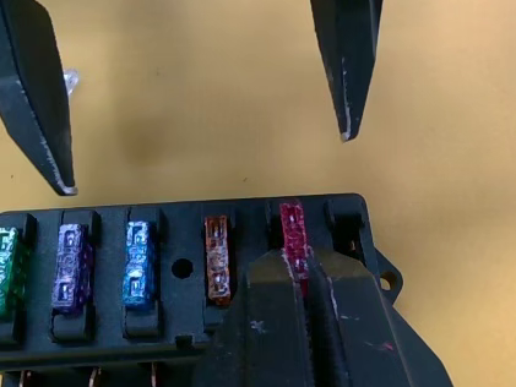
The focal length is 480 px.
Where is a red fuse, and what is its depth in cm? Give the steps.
Location: (218, 256)
Endpoints: (216, 215), (220, 305)
Size in pixels = sqrt((220 - 216)**2 + (305 - 215)**2) = 90 px
Real size ~ 2.3 cm
Distance from the camera = focal length * real size / size in pixels = 480 * 2.3 / 90 = 12.3 cm
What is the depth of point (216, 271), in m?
0.112
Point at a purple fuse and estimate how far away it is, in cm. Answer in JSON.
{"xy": [71, 295], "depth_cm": 10.4}
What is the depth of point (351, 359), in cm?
6.3
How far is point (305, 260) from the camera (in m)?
0.097
